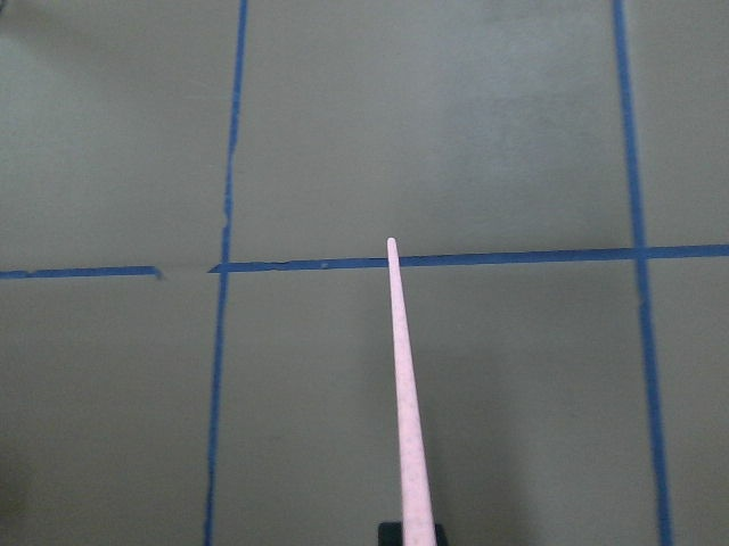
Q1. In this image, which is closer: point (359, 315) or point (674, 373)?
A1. point (674, 373)

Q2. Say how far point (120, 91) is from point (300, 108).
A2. 24.6 cm

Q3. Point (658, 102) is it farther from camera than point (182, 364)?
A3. no

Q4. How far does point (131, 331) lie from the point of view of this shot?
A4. 58.1 cm

